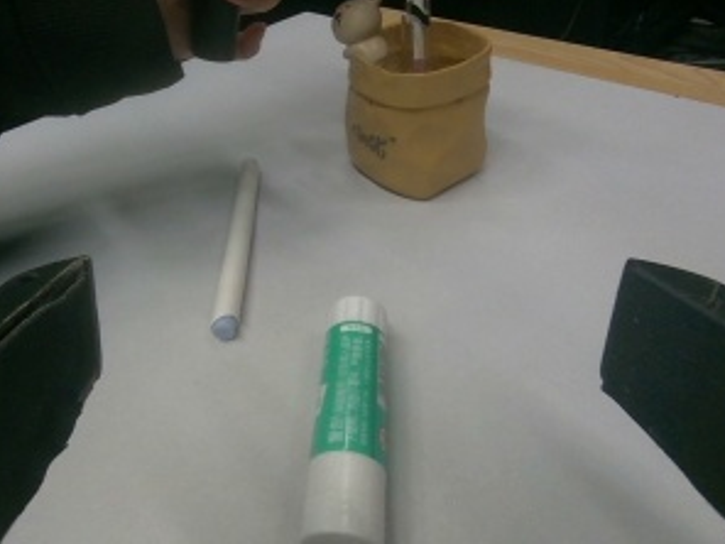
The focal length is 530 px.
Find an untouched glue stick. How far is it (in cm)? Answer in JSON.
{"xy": [344, 506], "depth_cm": 15.7}
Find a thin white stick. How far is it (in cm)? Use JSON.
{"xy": [243, 211], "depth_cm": 30.9}
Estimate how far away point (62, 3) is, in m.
0.227
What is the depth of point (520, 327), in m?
0.227
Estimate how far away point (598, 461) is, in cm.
17.9
